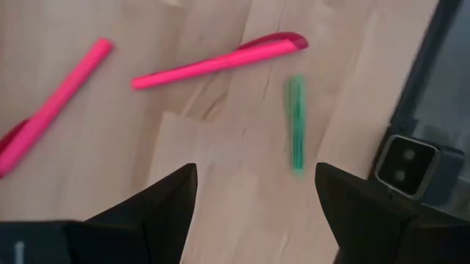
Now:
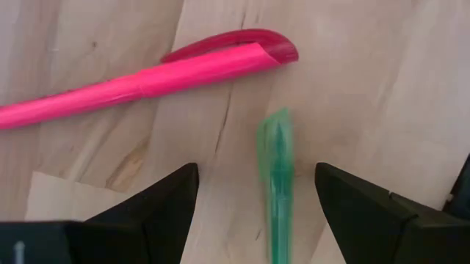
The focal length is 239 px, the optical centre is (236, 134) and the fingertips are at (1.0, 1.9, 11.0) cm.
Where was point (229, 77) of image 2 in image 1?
[273, 56]
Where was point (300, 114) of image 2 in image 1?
[308, 76]
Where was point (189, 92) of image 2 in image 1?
[250, 65]
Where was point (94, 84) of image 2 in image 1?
[200, 62]
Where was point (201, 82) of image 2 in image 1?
[259, 59]
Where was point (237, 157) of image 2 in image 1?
[274, 101]
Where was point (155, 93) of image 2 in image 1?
[232, 66]
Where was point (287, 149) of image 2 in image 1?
[301, 96]
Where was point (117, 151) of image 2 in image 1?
[209, 99]
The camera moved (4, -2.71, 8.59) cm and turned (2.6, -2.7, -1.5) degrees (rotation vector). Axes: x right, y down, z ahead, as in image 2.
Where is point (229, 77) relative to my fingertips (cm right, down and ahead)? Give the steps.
Same point in image 1: (273, 56)
Lens distortion: small
Without the rotation = (273, 56) rotated by (-2.6, 2.7, 1.5) degrees = (286, 68)
Disparity in x = 286 - 229 = 57 px
Pixels from centre = 286 - 236 = 50 px
Depth = (focal length * move right - pixels from centre * move ahead) / disparity = (239 * 4 - 50 * 8.59) / 57 = (956 - 429.5) / 57 = 526.5 / 57 = 9.2 cm
Right of the camera = (x - centre x) * depth / focal length = (229 - 236) * 9.2 / 239 = -0.3 cm
Down from the camera = (y - centre y) * depth / focal length = (77 - 134) * 9.2 / 239 = -2.2 cm
From the fingertips = (right, down, depth) - fingertips = (-0.3, -2.2, 9.2) - (1.0, 1.9, 11.0) = (-1.3, -4.1, -1.8) cm
Is that point where the fingertips would close? no
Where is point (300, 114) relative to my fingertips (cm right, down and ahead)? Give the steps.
Same point in image 1: (308, 76)
Lens distortion: small, but the shift is too small to rely on once the turn is undone
Depth by eye ~ 10.3 cm
Right of the camera = (x - centre x) * depth / focal length = (300 - 236) * 10.3 / 239 = 2.8 cm
Down from the camera = (y - centre y) * depth / focal length = (114 - 134) * 10.3 / 239 = -0.9 cm
From the fingertips = (right, down, depth) - fingertips = (2.8, -0.9, 10.3) - (1.0, 1.9, 11.0) = (1.8, -2.8, -0.7) cm
Is that point where the fingertips would close? no
